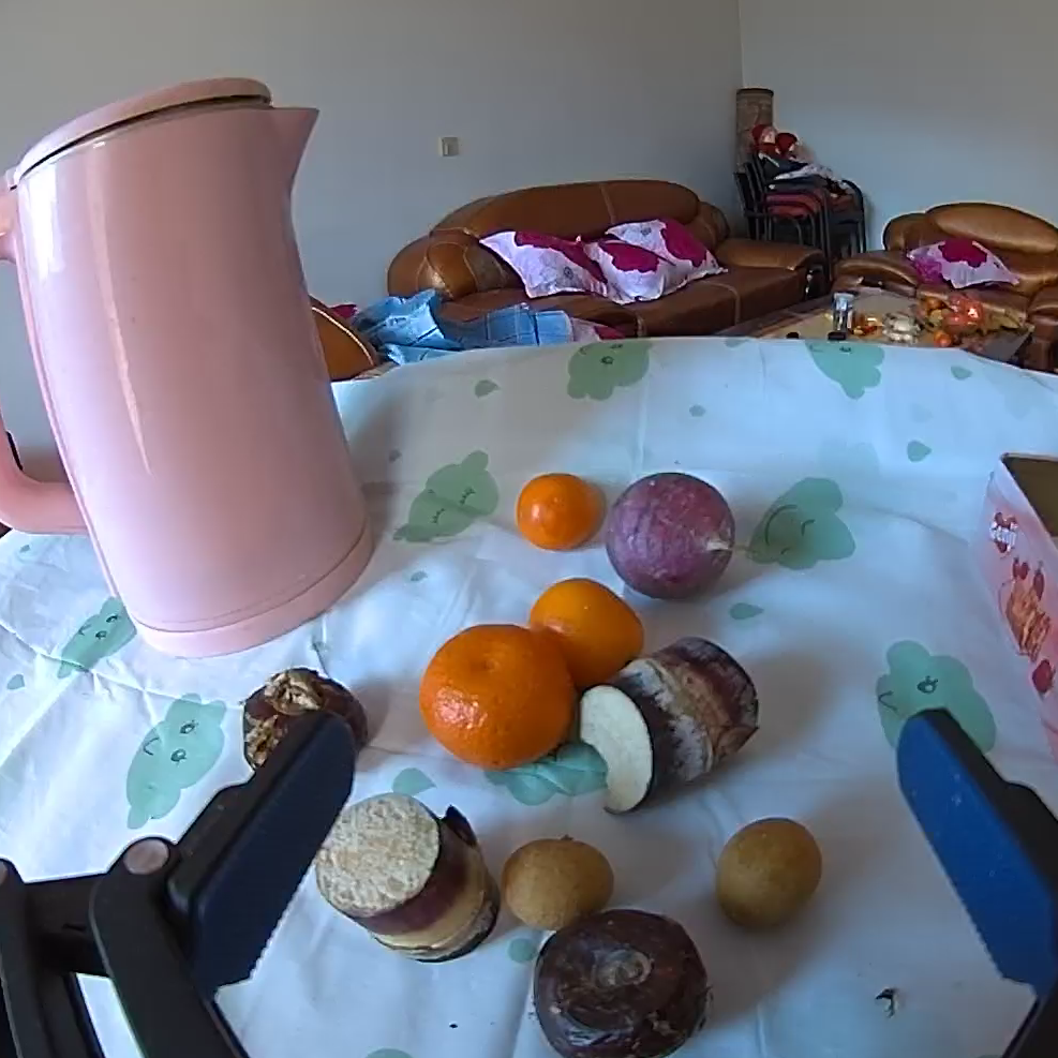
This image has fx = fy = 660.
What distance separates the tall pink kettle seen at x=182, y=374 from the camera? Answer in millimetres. approximately 205 mm
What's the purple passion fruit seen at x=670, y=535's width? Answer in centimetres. approximately 5.1 cm
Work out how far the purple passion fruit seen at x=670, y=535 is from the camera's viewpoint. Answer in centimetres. approximately 24.5 cm
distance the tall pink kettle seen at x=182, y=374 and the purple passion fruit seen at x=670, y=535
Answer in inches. approximately 7.9 in
